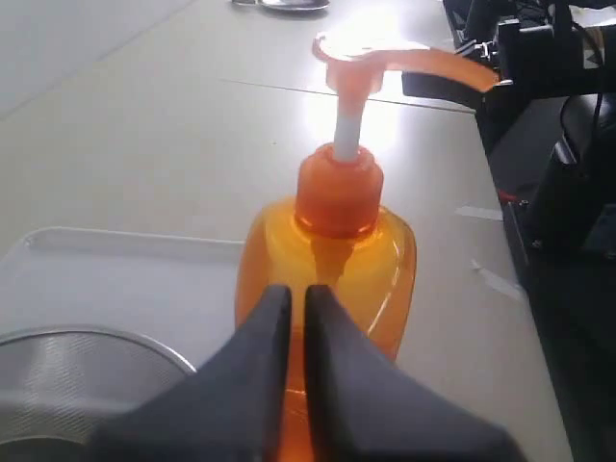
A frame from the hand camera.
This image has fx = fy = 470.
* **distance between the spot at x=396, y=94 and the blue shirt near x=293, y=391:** No blue shirt in view
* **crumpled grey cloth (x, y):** Not visible
* **bottle pixel:** x=375, y=245
